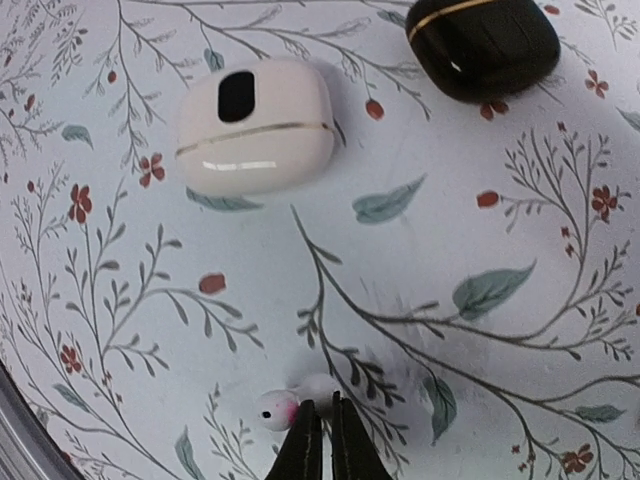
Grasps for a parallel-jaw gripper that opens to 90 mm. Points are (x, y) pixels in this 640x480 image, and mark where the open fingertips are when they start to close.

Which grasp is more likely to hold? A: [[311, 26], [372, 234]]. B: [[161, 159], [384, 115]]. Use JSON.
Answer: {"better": "B", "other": "slips"}

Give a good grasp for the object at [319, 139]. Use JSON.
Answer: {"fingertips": [[171, 153], [368, 122]]}

